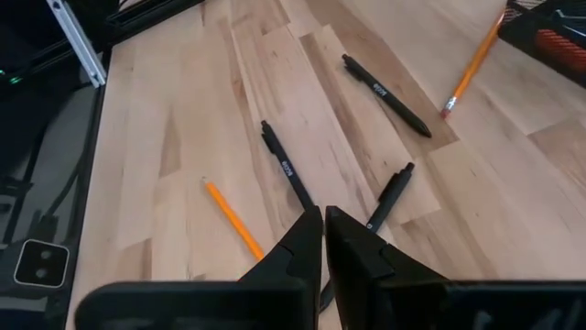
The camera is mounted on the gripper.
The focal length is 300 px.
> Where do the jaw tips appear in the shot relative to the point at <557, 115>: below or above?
Below
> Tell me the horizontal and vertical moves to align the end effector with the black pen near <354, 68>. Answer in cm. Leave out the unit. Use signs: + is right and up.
(+4.9, +4.2)
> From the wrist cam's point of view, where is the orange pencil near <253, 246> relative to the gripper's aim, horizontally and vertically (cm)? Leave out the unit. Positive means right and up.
(-5.0, -10.0)
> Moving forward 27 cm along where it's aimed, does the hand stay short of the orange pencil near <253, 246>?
No
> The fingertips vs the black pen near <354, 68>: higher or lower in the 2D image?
Lower
